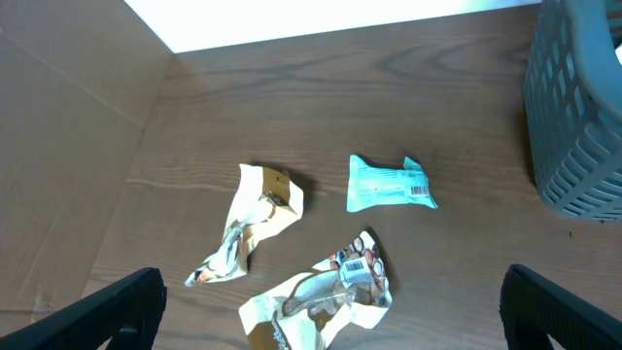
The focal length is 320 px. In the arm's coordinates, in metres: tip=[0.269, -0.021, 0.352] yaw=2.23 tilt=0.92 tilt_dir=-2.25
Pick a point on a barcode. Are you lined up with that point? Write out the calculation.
Barcode: at (355, 265)
Spot straight below the gripper: (392, 310)
Error right in the image: about -0.045 m
Error up in the image: about 0.058 m
Image right, in the arm's axes = (cos(yaw), sin(yaw)) = (cos(2.23), sin(2.23)) = (-0.612, 0.790)
Image up, in the arm's axes = (-sin(yaw), cos(yaw)) = (-0.790, -0.612)
Move = error right * image right + error up * image up = -0.045 * (-0.612, 0.790) + 0.058 * (-0.790, -0.612) = (-0.018, -0.071) m
Target = tip + move = (0.269, -0.021) + (-0.018, -0.071) = (0.251, -0.092) m
Distance to move = sqrt((-0.018)^2 + (-0.071)^2) = 0.073 m
Lined up (within 0.02 m)? 0.073 >= 0.02, so no
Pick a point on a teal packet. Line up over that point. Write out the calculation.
Teal packet: at (381, 186)
Spot straight below the gripper: (392, 310)
Error right in the image: about 0.003 m
Error up in the image: about 0.160 m
Image right, in the arm's axes = (cos(yaw), sin(yaw)) = (cos(2.23), sin(2.23)) = (-0.612, 0.790)
Image up, in the arm's axes = (-sin(yaw), cos(yaw)) = (-0.790, -0.612)
Move = error right * image right + error up * image up = 0.003 * (-0.612, 0.790) + 0.160 * (-0.790, -0.612) = (-0.128, -0.096) m
Target = tip + move = (0.269, -0.021) + (-0.128, -0.096) = (0.141, -0.117) m
Distance to move = sqrt((-0.128)^2 + (-0.096)^2) = 0.160 m
Lined up to begin with (within 0.02 m)? 0.160 >= 0.02, so no
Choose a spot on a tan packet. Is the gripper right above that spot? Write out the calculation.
Tan packet: at (266, 204)
Spot straight below the gripper: (392, 310)
Error right in the image: about -0.168 m
Error up in the image: about 0.147 m
Image right, in the arm's axes = (cos(yaw), sin(yaw)) = (cos(2.23), sin(2.23)) = (-0.612, 0.790)
Image up, in the arm's axes = (-sin(yaw), cos(yaw)) = (-0.790, -0.612)
Move = error right * image right + error up * image up = -0.168 * (-0.612, 0.790) + 0.147 * (-0.790, -0.612) = (-0.013, -0.223) m
Target = tip + move = (0.269, -0.021) + (-0.013, -0.223) = (0.256, -0.244) m
Distance to move = sqrt((-0.013)^2 + (-0.223)^2) = 0.223 m
Lined up (within 0.02 m)? 0.223 >= 0.02, so no
